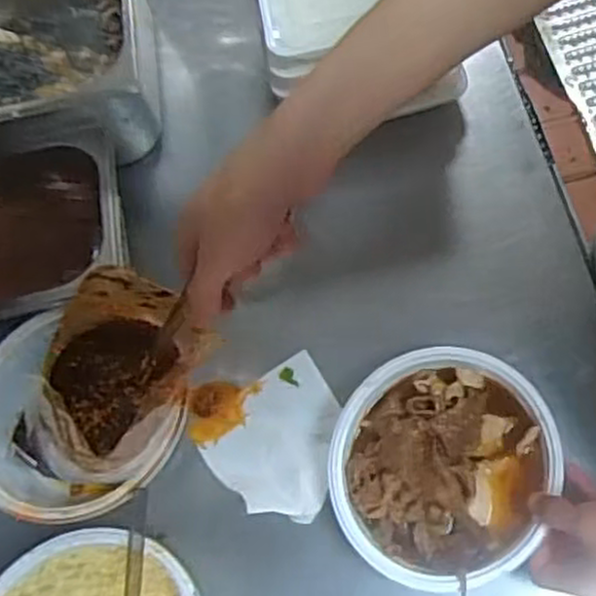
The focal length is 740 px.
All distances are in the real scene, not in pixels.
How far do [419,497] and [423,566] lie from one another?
0.153ft

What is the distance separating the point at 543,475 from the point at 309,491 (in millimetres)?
182

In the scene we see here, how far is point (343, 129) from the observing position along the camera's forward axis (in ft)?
1.352

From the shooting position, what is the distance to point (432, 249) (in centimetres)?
67.6

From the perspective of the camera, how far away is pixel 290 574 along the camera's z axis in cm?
61.9

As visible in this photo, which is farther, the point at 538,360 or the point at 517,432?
the point at 538,360

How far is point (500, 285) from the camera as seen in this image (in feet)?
2.139

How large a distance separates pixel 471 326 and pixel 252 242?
282 mm

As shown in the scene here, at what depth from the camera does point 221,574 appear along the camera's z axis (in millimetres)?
620

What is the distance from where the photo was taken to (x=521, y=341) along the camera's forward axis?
628 mm

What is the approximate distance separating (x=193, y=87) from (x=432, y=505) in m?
0.493

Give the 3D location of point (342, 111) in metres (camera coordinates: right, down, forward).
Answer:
(0.025, -0.104, 0.405)

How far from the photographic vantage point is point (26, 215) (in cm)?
72.2

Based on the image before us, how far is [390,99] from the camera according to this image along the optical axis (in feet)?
1.345

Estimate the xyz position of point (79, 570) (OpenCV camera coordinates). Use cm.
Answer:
(-15.3, 19.5, 59.6)

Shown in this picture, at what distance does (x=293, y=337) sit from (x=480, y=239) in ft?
0.630

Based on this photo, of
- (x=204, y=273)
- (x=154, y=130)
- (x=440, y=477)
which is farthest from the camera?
(x=154, y=130)

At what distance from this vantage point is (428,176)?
69.7cm

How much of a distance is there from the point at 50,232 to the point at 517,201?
0.428 metres

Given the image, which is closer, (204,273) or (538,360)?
(204,273)

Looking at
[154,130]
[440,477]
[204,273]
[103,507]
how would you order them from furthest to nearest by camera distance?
1. [154,130]
2. [103,507]
3. [440,477]
4. [204,273]

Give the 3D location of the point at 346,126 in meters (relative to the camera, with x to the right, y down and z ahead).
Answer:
(0.028, -0.097, 0.412)
